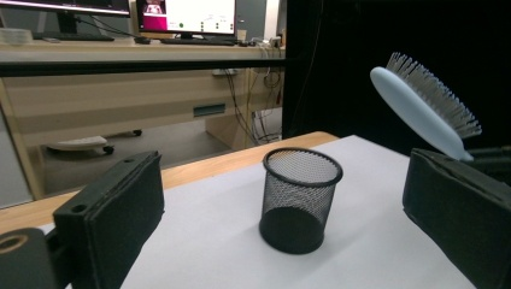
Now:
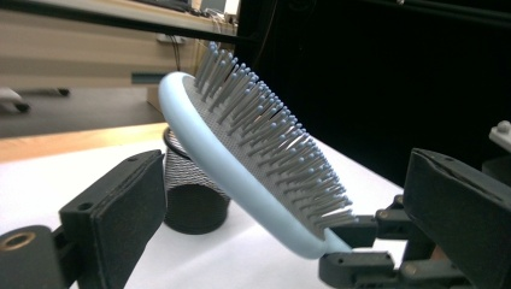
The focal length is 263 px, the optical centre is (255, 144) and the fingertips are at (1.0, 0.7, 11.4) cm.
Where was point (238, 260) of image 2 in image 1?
[346, 278]
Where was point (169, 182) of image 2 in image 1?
[266, 206]
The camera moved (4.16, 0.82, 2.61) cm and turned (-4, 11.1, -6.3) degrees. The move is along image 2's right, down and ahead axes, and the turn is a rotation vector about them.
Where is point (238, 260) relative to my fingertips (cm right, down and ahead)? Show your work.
In image 1: (346, 278)
Lens distortion: small
Without the rotation = (346, 278) rotated by (4, -11.1, 6.3) degrees = (277, 257)
Shift in x = 277 - 238 = 39 px
Pixels from centre = 277 - 255 = 22 px
Depth = (focal length · move right - pixels from centre · move ahead) / shift = (263 · 4.16 - 22 · 2.61) / 39 = (1094.08 - 57.42) / 39 = 1036.66 / 39 = 26.6 cm
Right of the camera ≈ -1.8 cm
Down from the camera ≈ 11.9 cm
Offset = (right, down, depth) - fingertips = (-1.8, 11.9, 26.6) - (1.0, 0.7, 11.4) = (-2.8, 11.2, 15.2) cm
Is that point where the fingertips would close? no
